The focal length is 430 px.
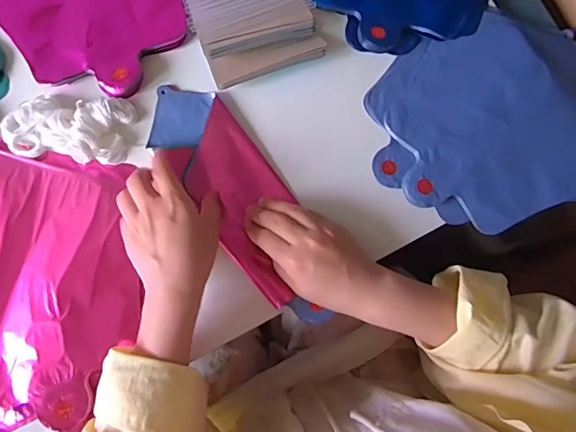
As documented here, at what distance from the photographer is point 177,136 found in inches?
17.18

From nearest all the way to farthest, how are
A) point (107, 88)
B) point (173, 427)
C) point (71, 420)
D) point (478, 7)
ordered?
point (173, 427) < point (71, 420) < point (107, 88) < point (478, 7)

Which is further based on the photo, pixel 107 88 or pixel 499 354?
pixel 107 88

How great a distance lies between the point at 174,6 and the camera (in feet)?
1.47

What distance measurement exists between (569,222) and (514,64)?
1.983ft

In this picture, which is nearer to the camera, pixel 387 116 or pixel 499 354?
pixel 499 354

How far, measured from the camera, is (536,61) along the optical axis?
1.573ft

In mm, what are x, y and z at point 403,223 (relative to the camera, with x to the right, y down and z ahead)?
(115, 7, 443)

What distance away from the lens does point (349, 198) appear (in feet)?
1.45

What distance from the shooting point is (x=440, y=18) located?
470 millimetres

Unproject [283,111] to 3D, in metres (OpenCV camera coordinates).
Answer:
(-0.005, -0.108, 0.450)

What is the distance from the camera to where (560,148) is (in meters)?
0.47

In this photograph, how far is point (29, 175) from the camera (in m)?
0.41

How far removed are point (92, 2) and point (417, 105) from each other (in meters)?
0.35

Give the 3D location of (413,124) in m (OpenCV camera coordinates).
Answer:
(0.126, -0.092, 0.447)

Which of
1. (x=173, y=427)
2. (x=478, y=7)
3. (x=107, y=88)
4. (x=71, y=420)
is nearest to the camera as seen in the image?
(x=173, y=427)

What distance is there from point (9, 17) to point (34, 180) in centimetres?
18.3

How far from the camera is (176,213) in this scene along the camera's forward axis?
0.36 meters

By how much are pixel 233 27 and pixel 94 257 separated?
0.27 m

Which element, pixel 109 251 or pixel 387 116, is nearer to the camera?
pixel 109 251

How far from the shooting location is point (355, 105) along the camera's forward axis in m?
0.46

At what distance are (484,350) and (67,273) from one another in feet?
1.24

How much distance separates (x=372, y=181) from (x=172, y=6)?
27.5 cm
